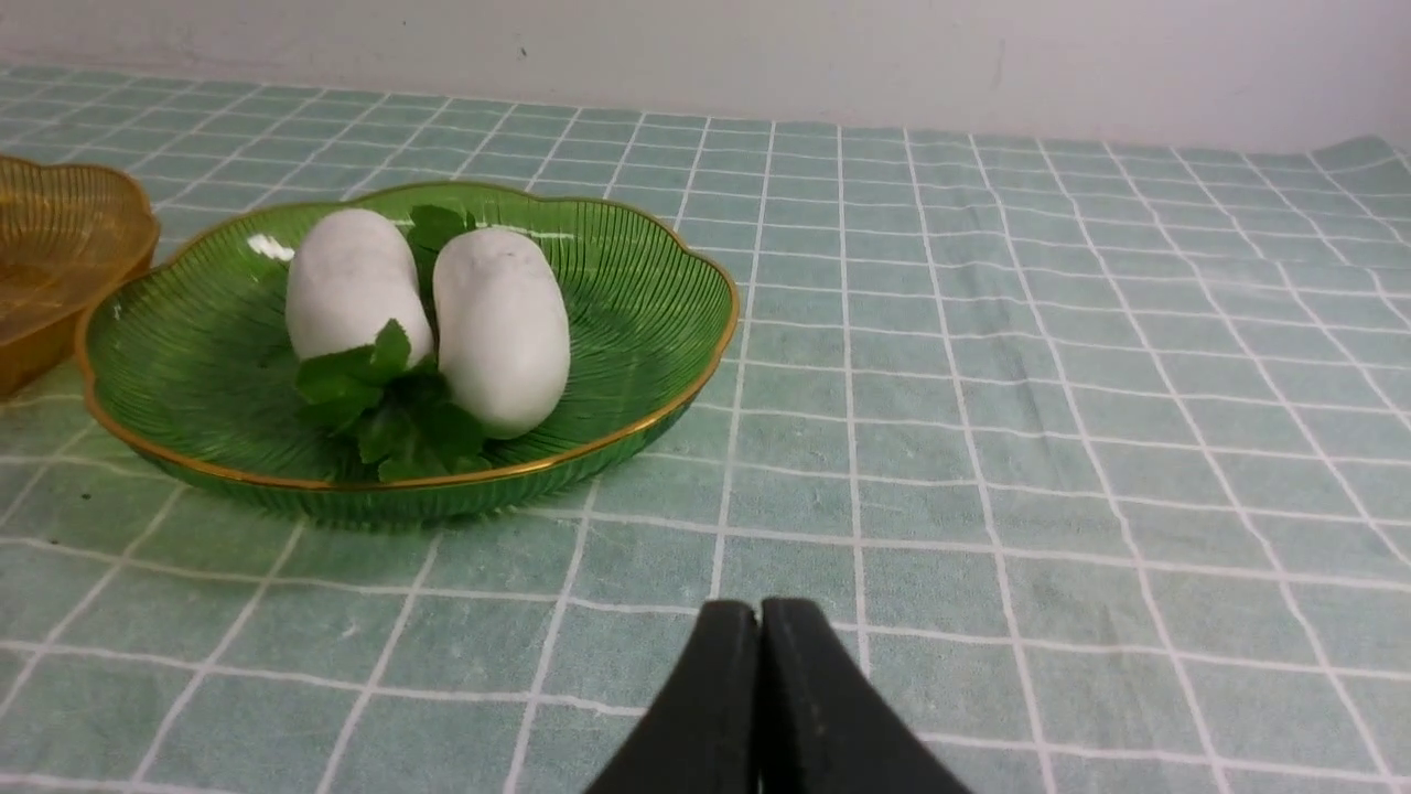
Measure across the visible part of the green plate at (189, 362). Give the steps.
Physical span ≈ 23.6 cm
Edges: (87, 406), (738, 303)
Span in pixels = √((738 - 87)² + (406 - 303)²) = 659 px
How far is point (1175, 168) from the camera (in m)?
0.68
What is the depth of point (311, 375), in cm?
33.7
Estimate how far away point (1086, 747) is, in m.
0.28
